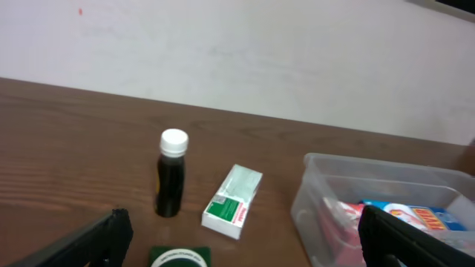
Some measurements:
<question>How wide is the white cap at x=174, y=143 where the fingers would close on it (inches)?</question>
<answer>I'd put it at 1.2 in.</answer>
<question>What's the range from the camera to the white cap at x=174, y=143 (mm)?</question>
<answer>Roughly 262 mm from the viewpoint.</answer>
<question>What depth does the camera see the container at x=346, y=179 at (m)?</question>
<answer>Close to 0.379 m.</answer>
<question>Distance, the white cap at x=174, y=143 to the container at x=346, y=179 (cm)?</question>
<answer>27.5 cm or so.</answer>
